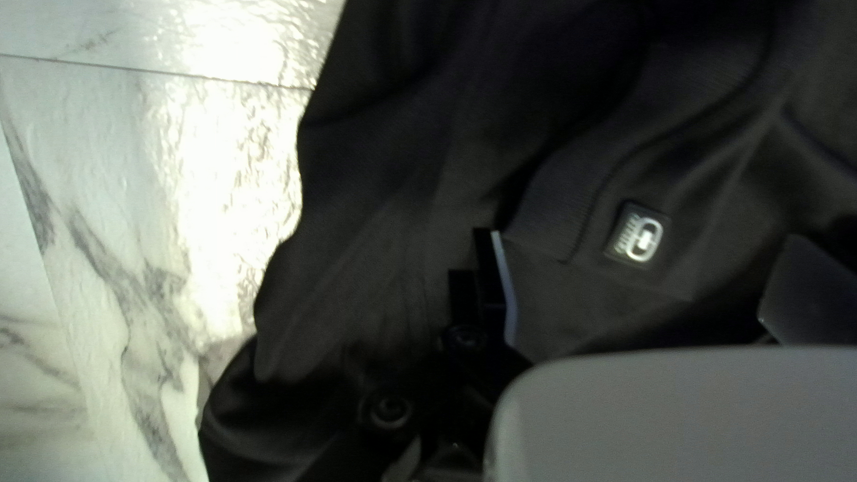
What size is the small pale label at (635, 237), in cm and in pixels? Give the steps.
True span ≈ 2.2 cm
Edges: (625, 263), (648, 209)
Span in pixels = √((648 - 625)² + (263 - 209)²) = 59 px
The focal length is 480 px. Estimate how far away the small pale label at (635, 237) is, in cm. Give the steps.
Distance from the camera = focal length × true span / span in pixels = 480 × 2.2 / 59 = 17.9 cm
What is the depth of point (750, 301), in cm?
20.9
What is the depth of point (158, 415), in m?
0.245
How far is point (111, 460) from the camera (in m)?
0.259
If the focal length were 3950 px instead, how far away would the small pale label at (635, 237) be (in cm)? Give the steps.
Distance from the camera = focal length × true span / span in pixels = 3950 × 2.2 / 59 = 147.3 cm
